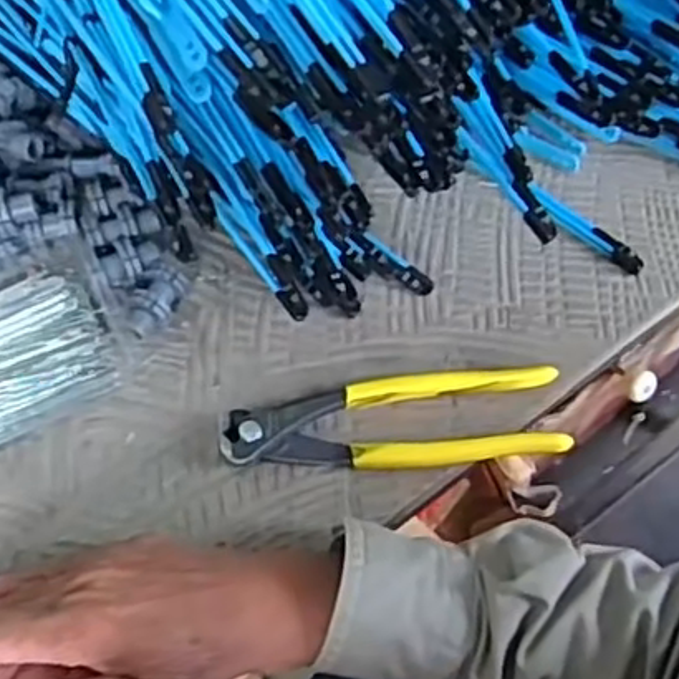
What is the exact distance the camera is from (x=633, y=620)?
15.24 inches

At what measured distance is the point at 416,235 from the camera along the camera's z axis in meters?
0.542

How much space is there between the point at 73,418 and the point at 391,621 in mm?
194

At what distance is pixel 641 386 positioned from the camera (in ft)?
3.423

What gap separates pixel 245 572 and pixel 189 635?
1.36 inches

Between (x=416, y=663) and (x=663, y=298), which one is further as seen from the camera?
(x=663, y=298)

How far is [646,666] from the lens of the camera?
15.02 inches

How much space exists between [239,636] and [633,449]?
0.842 m

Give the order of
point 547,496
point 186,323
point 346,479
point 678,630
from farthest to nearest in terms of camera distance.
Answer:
point 547,496
point 186,323
point 346,479
point 678,630

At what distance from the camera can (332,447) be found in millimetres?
470

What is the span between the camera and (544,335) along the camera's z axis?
1.664ft

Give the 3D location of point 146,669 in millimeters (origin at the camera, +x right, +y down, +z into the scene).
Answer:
(-76, 130, 381)

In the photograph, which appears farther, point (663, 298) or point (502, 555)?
point (663, 298)

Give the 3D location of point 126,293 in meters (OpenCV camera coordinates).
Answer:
(-0.106, -0.022, 0.504)

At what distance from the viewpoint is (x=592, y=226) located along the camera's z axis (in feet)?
1.757

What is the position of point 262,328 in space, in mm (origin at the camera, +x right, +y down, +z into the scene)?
(-39, -5, 510)

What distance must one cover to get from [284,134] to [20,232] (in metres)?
0.169

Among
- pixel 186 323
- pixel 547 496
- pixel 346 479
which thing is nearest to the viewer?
pixel 346 479

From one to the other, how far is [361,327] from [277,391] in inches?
2.26

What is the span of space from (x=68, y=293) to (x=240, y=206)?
107mm

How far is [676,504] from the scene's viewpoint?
122.5 centimetres

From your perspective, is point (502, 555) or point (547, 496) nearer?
point (502, 555)

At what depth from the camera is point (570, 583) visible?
395mm
